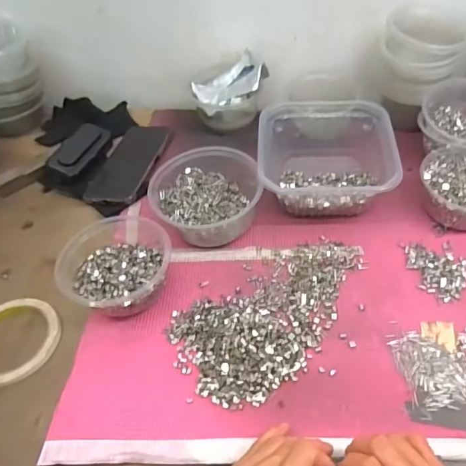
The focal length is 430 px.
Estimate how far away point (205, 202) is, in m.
0.514
